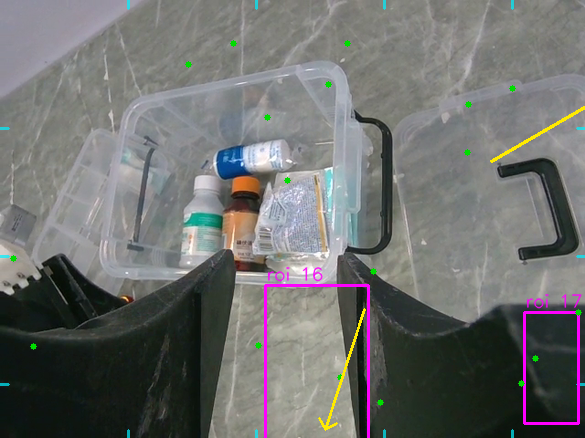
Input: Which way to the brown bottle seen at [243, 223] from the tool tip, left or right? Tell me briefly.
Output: Confirmed: left.
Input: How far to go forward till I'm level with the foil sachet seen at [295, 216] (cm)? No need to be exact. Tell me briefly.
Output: The foil sachet seen at [295, 216]: 13 cm.
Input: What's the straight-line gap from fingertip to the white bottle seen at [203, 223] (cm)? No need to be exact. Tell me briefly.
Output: 24 cm, roughly.
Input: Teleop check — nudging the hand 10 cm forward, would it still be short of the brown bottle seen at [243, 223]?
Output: yep
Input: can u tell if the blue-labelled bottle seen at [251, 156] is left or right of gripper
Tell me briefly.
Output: Left, as far as I can tell.
